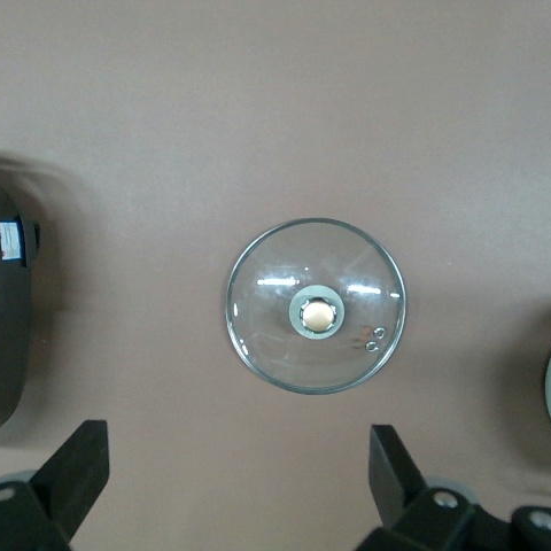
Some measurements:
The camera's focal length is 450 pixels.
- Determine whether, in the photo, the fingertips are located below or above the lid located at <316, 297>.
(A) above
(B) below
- B
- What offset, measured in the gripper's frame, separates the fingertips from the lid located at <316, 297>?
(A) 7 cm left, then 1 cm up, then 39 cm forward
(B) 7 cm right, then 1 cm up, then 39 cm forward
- B
